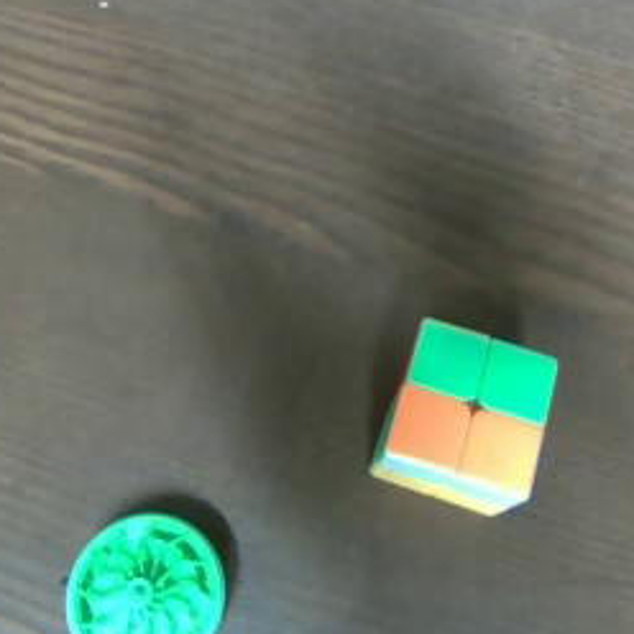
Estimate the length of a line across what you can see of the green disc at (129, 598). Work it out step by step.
Real size ≈ 5.1 cm
Edge pixels: (67, 598), (223, 598)
Size in pixels = 223 − 67 = 156 px
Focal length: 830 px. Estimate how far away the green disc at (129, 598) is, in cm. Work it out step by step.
Depth = focal length × real size / size in pixels = 830 × 5.1 / 156 = 27.1 cm
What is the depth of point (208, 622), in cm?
27.1
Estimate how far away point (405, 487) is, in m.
0.314
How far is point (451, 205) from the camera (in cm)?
36.0
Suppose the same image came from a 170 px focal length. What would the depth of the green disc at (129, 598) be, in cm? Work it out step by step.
Depth = focal length × real size / size in pixels = 170 × 5.1 / 156 = 5.6 cm
